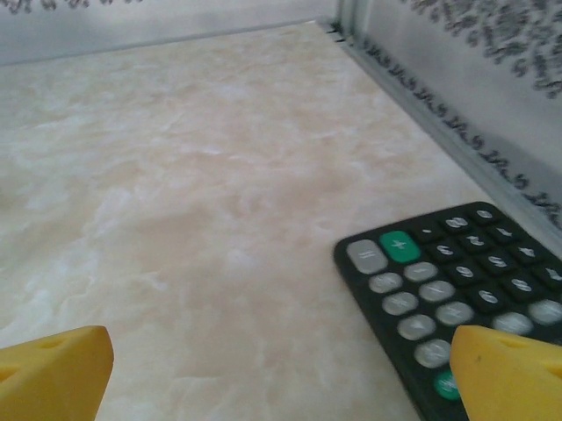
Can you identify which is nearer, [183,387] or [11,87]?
[183,387]

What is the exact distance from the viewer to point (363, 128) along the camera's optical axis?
0.302 meters

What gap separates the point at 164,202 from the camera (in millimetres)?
244

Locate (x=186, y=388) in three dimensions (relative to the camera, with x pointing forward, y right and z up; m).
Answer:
(0.166, -0.046, -0.084)

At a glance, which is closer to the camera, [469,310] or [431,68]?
[469,310]

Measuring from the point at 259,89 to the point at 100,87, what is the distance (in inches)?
6.29

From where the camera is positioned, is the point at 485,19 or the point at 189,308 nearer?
the point at 189,308

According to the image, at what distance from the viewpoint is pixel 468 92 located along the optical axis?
0.341 m

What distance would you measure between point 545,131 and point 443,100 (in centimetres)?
11.8

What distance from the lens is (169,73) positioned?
14.31 inches

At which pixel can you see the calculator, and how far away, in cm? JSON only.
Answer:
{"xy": [456, 288], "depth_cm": 17.8}

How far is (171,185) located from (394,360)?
0.187 m

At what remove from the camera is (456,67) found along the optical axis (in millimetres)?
349

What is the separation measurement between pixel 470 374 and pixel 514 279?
12.1cm

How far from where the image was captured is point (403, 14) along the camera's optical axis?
40.4cm

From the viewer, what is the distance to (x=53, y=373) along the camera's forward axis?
7.1cm

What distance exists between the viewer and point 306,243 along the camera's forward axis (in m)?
0.222

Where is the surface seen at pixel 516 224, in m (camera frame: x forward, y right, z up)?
(0.210, 0.144, -0.007)
